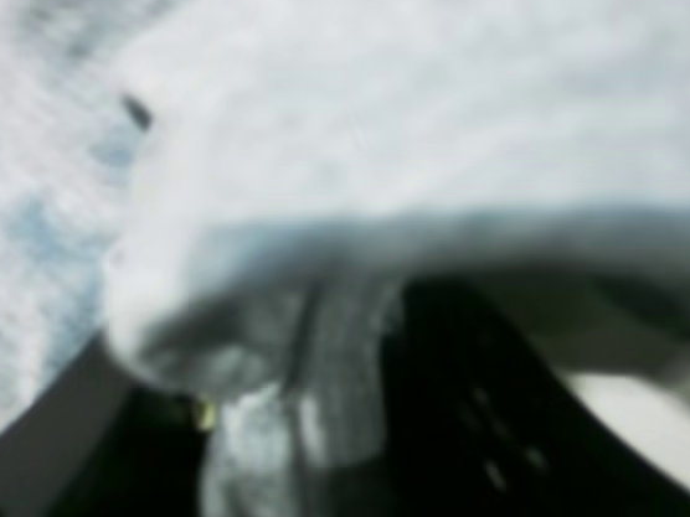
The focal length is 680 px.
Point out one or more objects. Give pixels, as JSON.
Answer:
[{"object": "t-shirt", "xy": [422, 82]}]

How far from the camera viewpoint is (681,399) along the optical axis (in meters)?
0.118

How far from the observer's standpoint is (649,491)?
0.198 ft

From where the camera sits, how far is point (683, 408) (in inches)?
4.65

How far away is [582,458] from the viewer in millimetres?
65

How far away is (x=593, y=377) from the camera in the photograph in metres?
0.120

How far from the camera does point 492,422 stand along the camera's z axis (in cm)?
6.9
